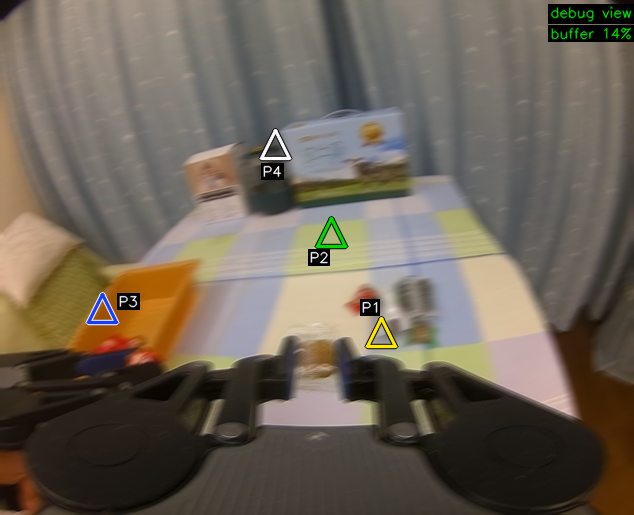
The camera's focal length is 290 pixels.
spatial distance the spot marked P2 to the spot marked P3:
0.489 m
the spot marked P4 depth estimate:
0.912 m
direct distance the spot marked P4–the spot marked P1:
0.776 m
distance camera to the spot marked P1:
0.362 m
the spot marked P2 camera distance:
0.610 m
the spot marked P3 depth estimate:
0.460 m
